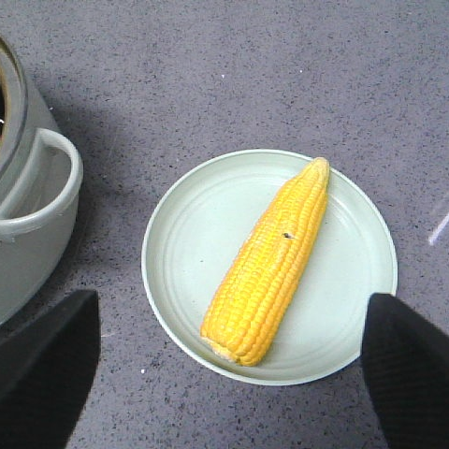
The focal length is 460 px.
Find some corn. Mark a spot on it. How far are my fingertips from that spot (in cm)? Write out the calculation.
Where the fingertips would meet: at (236, 325), depth ≈ 12.0 cm
Corn: at (255, 292), depth ≈ 31.8 cm
Ahead = object depth - fingertip depth = 31.8 - 12.0 = 19.8 cm
Right of the fingertips ≈ 1.4 cm
Down from the fingertips ≈ 2.6 cm
Straight-line distance = √(ahead² + right² + down²) = √(19.8² + 1.4² + 2.6²) = 20.0 cm
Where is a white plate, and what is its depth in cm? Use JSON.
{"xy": [205, 215], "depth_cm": 39.3}
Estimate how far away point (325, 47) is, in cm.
52.0
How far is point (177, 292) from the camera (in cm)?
35.8
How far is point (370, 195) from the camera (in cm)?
42.2
